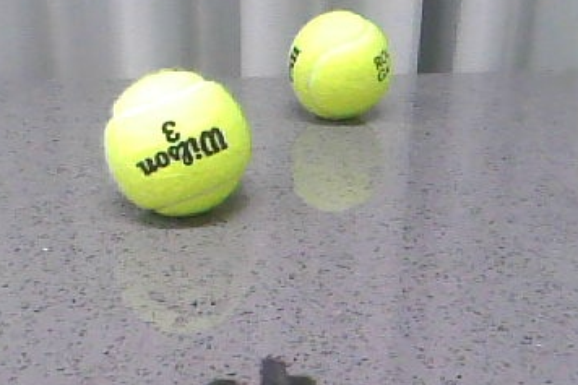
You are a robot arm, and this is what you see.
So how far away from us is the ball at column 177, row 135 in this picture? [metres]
0.347 metres

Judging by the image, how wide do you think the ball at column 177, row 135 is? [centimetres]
6.5 centimetres

